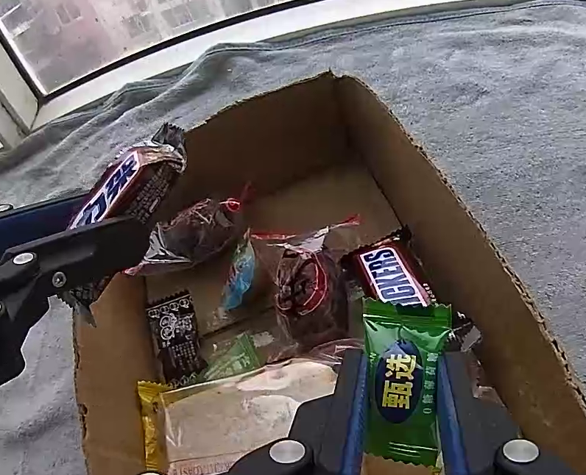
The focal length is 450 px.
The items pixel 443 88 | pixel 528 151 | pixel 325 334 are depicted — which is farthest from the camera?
pixel 443 88

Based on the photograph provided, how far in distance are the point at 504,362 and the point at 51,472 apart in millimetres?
262

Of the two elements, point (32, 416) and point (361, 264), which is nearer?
point (361, 264)

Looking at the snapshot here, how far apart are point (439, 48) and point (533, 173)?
0.505 ft

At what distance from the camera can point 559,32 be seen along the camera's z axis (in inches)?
11.93

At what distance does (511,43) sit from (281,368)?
0.305 meters

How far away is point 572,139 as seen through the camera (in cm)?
23.8

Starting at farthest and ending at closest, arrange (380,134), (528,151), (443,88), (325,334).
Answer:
(443,88) → (528,151) → (380,134) → (325,334)

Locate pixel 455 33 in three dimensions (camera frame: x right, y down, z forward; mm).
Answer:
(129, -174, 337)

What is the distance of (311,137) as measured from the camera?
262mm

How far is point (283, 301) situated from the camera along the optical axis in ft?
0.644

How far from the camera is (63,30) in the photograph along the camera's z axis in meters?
0.416

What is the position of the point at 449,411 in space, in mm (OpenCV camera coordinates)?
(32, 37, 88)

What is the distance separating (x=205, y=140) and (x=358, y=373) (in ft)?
0.595

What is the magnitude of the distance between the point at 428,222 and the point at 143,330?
0.163 meters

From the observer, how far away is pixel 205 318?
0.239 m

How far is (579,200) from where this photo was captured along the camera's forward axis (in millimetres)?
213

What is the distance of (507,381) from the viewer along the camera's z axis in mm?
158

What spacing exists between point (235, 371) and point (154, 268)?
7.1cm

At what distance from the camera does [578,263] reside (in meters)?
0.193

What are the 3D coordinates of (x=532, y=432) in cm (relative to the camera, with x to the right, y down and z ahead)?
(8.9, 7.6, 14.5)

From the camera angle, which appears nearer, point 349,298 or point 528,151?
point 349,298
